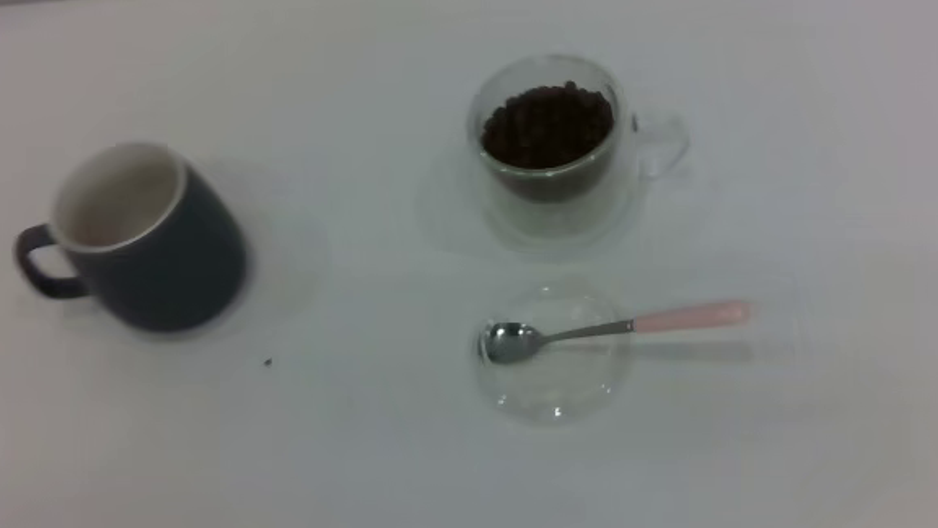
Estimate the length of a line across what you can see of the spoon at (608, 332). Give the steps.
Physical span ~ 14.8 cm
Edge pixels: (479, 345), (746, 320)
Span in the image = sqrt((746 - 479)**2 + (345 - 320)**2) = 268 px
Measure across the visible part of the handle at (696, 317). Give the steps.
Physical span ~ 6.1 cm
Edge pixels: (633, 327), (749, 310)
Span in the image = sqrt((749 - 633)**2 + (327 - 310)**2) = 117 px
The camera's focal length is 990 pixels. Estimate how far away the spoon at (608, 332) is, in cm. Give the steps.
Distance from the camera = focal length * physical span / span in the image = 990 * 14.8 / 268 = 54.7 cm
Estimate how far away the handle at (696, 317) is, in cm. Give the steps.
Distance from the camera = focal length * physical span / span in the image = 990 * 6.1 / 117 = 51.6 cm
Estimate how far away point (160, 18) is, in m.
0.766
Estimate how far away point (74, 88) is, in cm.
74.3
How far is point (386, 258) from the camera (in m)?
0.605
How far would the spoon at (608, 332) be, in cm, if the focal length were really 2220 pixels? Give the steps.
Distance from the camera = focal length * physical span / span in the image = 2220 * 14.8 / 268 = 122.6 cm
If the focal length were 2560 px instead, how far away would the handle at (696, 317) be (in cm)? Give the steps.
Distance from the camera = focal length * physical span / span in the image = 2560 * 6.1 / 117 = 133.5 cm
